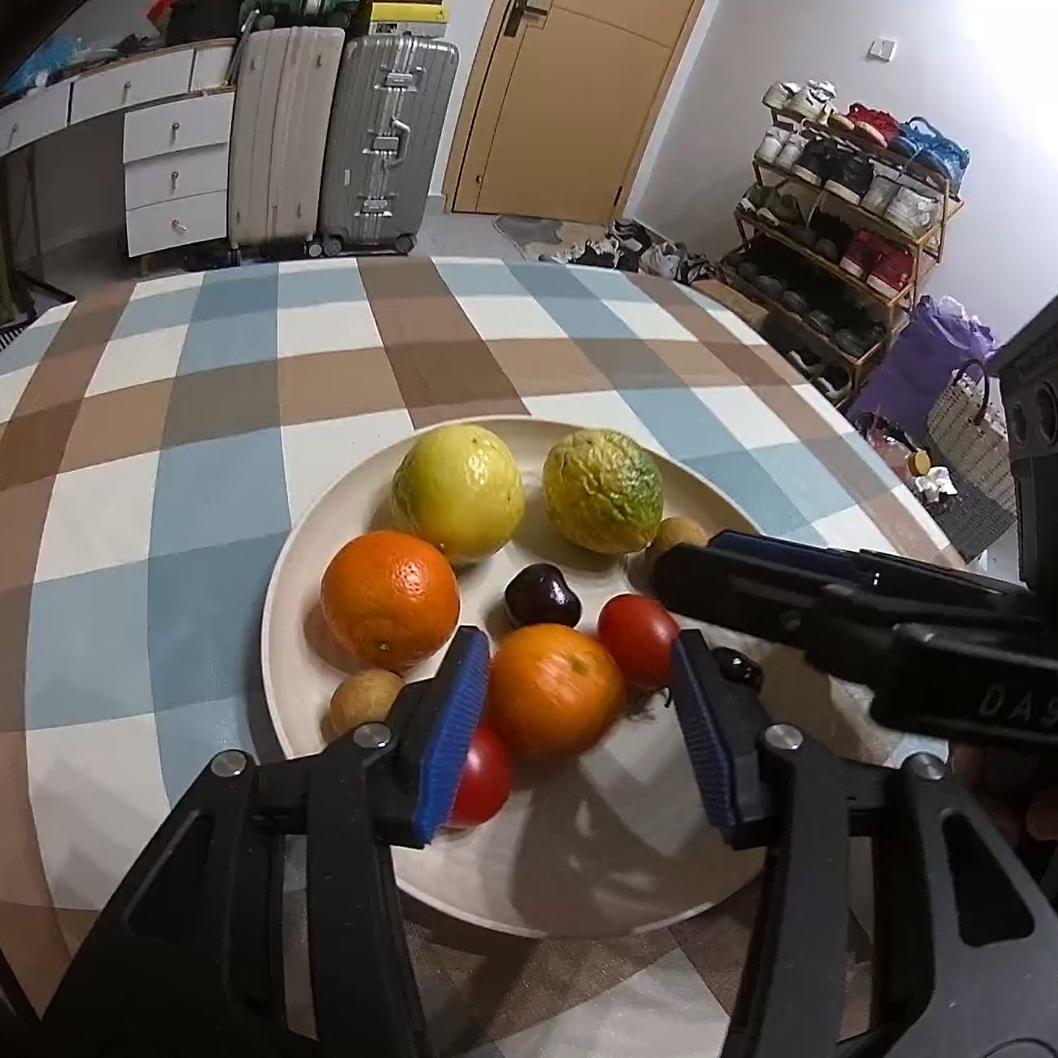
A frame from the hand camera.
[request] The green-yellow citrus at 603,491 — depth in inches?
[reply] 7.1
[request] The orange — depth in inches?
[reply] 4.8
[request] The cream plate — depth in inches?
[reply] 4.6
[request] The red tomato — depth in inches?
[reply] 5.9
